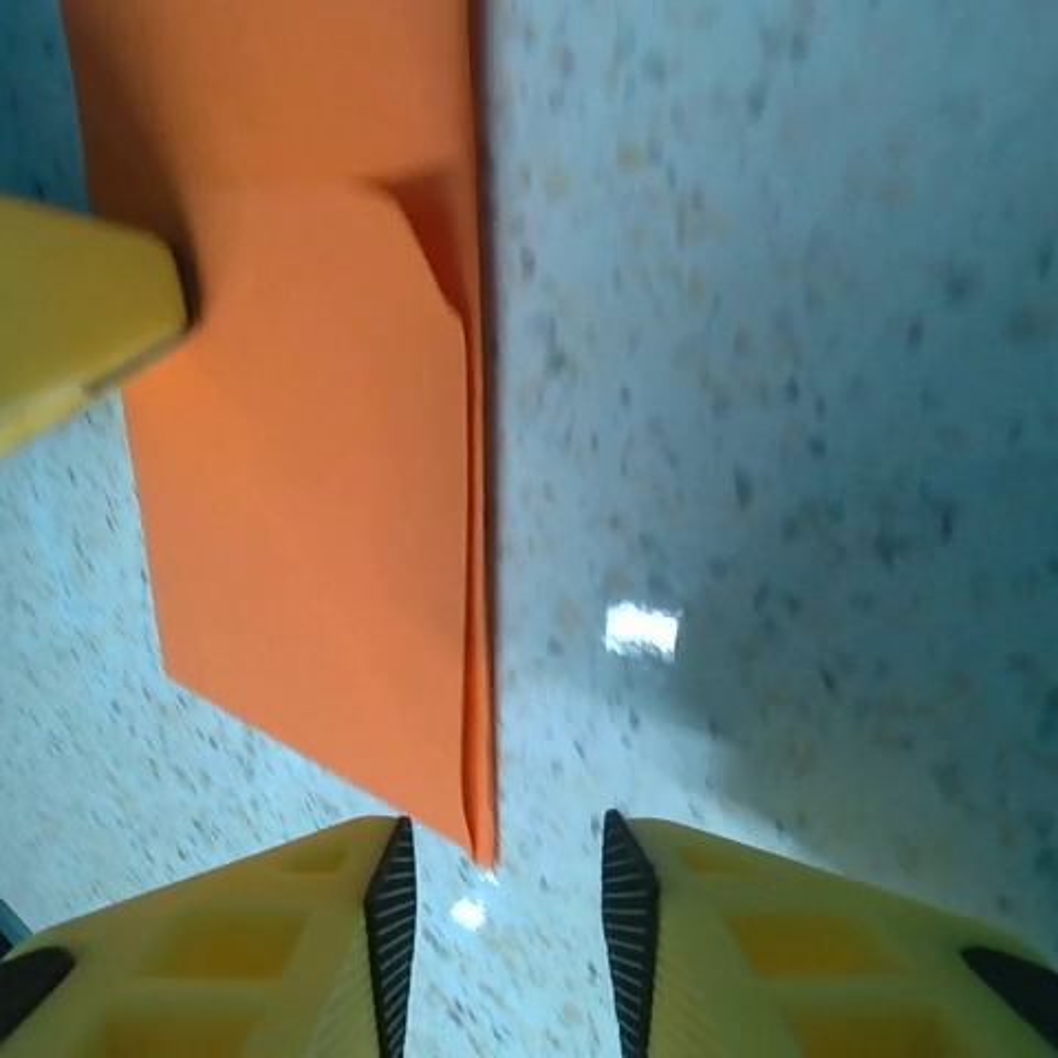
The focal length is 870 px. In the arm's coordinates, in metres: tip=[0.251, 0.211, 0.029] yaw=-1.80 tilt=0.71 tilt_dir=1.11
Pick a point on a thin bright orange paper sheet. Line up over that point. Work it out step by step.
Thin bright orange paper sheet: at (285, 137)
Going straight down, the gripper lands at: (623, 768)
Gap right in the image ≈ -0.055 m
Gap up in the image ≈ 0.078 m
Image right, in the arm's axes = (cos(yaw), sin(yaw)) = (cos(-1.80), sin(-1.80)) = (-0.227, -0.974)
Image up, in the arm's axes = (-sin(yaw), cos(yaw)) = (0.974, -0.227)
Move = gap right × image right + gap up × image up = -0.055 × (-0.227, -0.974) + 0.078 × (0.974, -0.227) = (0.088, 0.036) m
New position = tip + move = (0.251, 0.211) + (0.088, 0.036) = (0.339, 0.247) m
Distance to move = √(0.088² + 0.036²) = 0.095 m
Lined up already (within 0.02 m)? 0.095 ≥ 0.02, so no
